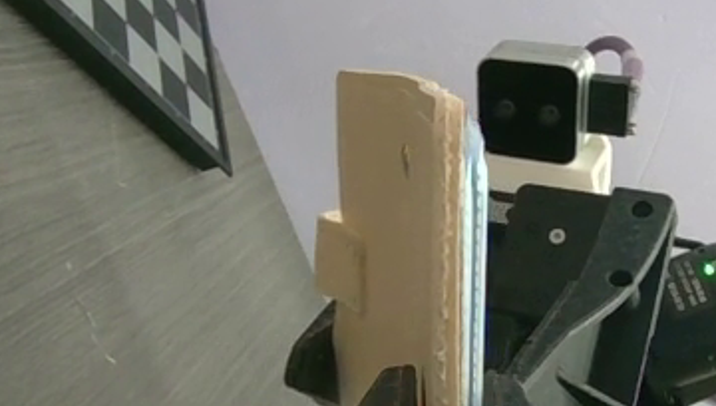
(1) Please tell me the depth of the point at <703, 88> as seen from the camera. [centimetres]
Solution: 76.7 cm
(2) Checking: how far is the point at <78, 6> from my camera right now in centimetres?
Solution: 52.4 cm
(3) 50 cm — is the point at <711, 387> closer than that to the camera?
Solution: Yes
